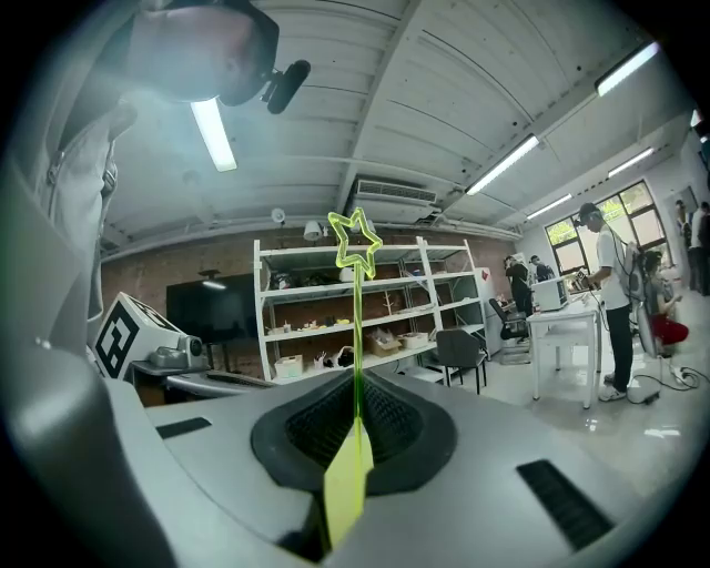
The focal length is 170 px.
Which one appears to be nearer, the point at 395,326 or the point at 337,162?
the point at 337,162

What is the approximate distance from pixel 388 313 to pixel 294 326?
4.816ft

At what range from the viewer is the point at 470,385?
176.2cm

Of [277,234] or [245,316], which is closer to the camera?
[245,316]

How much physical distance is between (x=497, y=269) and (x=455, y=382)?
12.342 ft

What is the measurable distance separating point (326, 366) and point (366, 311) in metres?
1.054

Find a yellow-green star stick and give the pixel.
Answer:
(355, 334)

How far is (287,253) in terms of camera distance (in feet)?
5.740

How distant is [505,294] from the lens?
383.3 centimetres

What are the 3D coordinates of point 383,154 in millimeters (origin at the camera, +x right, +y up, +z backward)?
(341, 1678, -1833)

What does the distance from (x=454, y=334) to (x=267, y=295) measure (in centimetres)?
195.0

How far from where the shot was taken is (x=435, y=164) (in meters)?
2.044

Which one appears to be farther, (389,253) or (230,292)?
(389,253)

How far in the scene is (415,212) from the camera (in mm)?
2692

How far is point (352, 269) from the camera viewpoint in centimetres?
190.7

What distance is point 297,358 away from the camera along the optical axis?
5.518 feet

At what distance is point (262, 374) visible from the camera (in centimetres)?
197.5

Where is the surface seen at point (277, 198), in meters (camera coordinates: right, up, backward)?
(-1.221, 1.337, -2.280)
